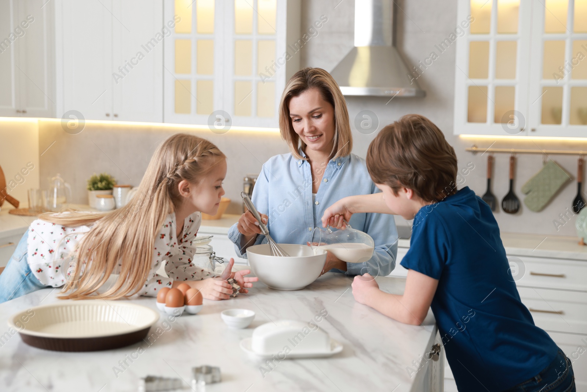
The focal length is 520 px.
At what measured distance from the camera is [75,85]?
3229 millimetres

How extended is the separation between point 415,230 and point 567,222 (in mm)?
2194

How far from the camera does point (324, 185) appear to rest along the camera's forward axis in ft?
5.66

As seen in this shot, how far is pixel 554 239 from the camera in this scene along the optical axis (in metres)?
2.85

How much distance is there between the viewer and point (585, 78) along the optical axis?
8.51 feet

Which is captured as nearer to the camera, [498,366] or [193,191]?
[498,366]

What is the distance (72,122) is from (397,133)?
3.01 meters

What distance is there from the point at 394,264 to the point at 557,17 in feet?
5.97

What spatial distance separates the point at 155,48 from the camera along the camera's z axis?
3098 mm

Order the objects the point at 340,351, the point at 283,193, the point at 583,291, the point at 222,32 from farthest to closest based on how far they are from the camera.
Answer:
the point at 222,32, the point at 583,291, the point at 283,193, the point at 340,351

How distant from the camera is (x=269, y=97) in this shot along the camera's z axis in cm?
299

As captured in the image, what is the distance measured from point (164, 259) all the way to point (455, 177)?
0.75 meters

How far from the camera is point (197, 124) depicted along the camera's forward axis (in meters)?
3.11

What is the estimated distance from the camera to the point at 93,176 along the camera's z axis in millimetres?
3506

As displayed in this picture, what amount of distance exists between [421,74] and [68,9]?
2.19m

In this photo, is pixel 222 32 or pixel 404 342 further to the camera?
pixel 222 32

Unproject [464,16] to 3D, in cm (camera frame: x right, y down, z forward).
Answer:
(90, -94, 273)

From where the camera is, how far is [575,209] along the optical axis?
9.53ft

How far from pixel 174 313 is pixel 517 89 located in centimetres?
225

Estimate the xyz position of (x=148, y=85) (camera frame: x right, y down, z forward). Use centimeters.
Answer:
(-87, -67, 314)

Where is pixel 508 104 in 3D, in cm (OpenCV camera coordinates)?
(112, -48, 271)

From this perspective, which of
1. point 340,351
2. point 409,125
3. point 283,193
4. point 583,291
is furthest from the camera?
point 583,291
